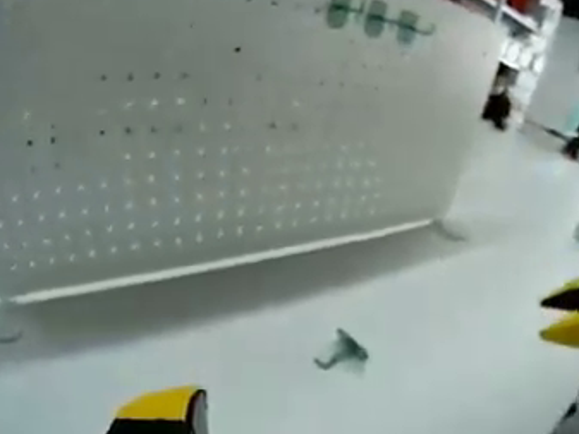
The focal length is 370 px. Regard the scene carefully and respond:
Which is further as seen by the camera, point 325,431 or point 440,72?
point 440,72

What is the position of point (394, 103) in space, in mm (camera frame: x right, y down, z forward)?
(132, -150, 448)

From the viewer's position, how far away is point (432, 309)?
424 millimetres

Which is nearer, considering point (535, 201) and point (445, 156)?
point (445, 156)

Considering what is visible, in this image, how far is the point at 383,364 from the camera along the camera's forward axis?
34.4 centimetres

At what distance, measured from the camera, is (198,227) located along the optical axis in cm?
41.2

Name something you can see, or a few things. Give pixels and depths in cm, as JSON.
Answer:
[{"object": "hook", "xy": [339, 350], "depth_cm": 35.5}]

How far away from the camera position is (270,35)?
33.4 centimetres

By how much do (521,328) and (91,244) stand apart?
1.749 feet

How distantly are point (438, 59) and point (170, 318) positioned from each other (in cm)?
46.7

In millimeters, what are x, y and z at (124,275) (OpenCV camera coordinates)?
(-197, 65, 395)

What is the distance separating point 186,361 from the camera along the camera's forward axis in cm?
32.6

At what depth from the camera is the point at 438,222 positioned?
63.2 centimetres

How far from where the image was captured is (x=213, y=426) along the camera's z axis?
0.882 ft

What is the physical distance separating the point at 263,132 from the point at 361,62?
14.0 centimetres

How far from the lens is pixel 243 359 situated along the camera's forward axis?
0.34 m

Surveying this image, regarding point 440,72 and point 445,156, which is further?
point 445,156

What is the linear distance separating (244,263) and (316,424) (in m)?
0.23
